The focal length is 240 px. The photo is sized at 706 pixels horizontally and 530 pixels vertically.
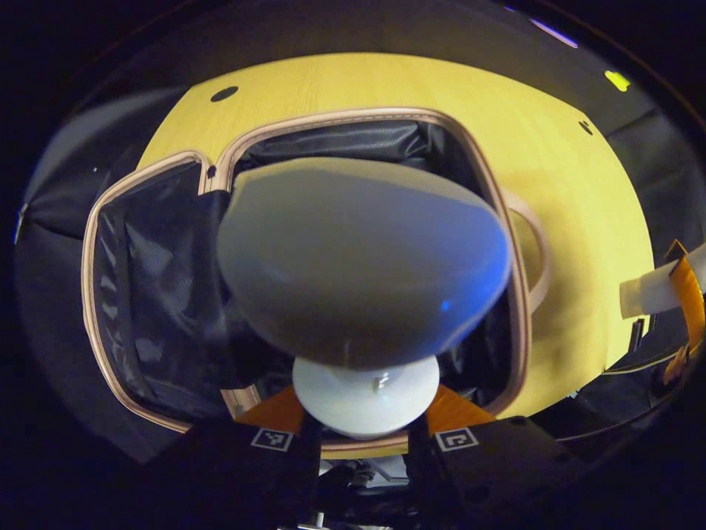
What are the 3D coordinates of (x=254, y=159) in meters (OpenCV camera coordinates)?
(-0.100, -0.120, 0.200)

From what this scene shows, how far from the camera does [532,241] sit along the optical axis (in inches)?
9.96

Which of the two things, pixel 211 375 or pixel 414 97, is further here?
pixel 414 97

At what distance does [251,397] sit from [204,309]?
0.100m

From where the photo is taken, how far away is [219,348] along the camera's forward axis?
17.4cm

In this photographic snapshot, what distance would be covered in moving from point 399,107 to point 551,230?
0.926 ft

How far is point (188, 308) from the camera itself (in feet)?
0.592

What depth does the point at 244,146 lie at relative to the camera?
186 mm

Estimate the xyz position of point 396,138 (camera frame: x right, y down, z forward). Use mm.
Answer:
(41, -142, 200)

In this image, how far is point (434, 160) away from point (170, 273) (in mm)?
300

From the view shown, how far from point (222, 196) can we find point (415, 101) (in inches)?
12.20

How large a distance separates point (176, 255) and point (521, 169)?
459 mm

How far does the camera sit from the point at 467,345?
204mm

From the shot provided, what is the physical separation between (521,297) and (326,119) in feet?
0.802

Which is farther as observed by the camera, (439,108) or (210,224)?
(439,108)

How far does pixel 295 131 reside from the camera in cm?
18.6

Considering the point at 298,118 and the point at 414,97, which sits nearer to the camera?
the point at 298,118

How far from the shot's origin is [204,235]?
0.182 m

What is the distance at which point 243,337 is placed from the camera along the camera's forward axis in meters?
0.182

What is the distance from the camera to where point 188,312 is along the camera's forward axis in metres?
0.180

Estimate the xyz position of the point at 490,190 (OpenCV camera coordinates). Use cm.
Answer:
(11.5, -7.2, 16.4)
